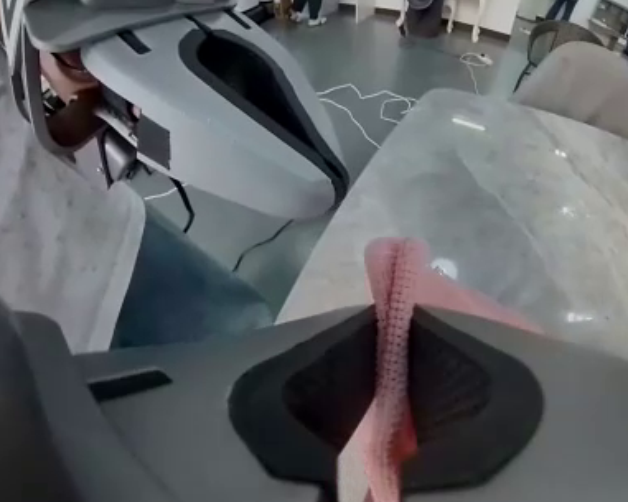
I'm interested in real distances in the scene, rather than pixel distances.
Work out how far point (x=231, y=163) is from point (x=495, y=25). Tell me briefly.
Point (x=231, y=163) and point (x=495, y=25) are 349.0 centimetres apart.
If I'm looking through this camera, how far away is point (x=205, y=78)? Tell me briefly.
In camera coordinates, point (x=205, y=78) has a depth of 7.5 centimetres.
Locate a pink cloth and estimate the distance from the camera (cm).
(x=393, y=315), 9.8 centimetres
